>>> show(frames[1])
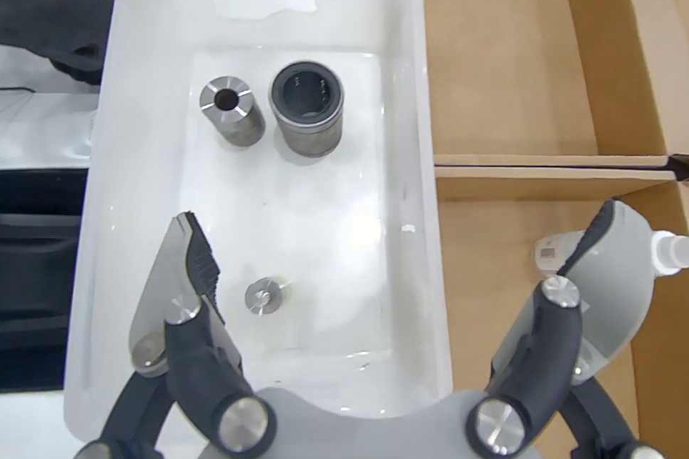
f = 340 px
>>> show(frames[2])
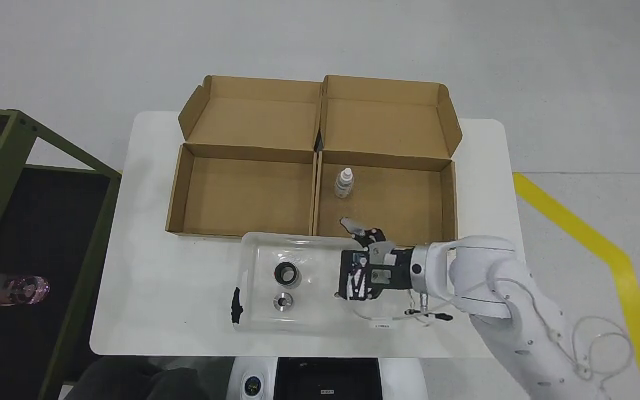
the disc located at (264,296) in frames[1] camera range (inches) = 9.0
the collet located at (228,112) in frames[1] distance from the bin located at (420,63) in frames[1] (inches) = 5.5
